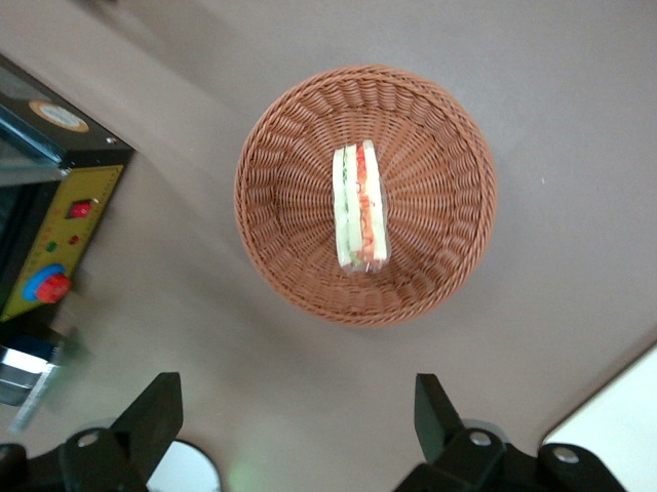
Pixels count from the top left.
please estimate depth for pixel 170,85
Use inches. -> About 19.6 in from the camera.
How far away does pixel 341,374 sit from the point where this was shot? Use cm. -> About 56.8 cm from the camera.
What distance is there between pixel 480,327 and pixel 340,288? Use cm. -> About 19.1 cm, straight-line.
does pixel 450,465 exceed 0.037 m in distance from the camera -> yes
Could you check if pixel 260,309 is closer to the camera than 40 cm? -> no
